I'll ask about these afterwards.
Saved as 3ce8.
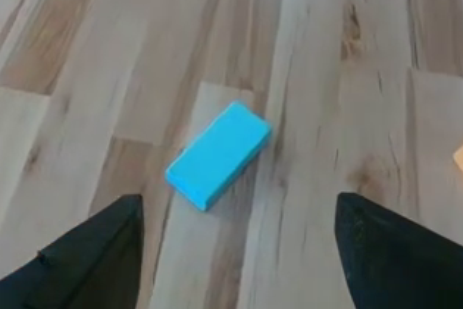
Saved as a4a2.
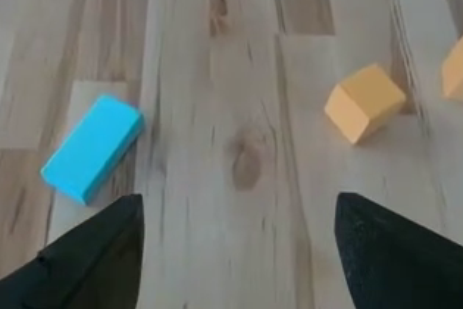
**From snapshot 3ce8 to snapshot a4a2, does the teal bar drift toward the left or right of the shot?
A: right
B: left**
B

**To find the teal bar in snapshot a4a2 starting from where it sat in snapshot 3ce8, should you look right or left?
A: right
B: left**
B

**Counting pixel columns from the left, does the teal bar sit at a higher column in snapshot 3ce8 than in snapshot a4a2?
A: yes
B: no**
A

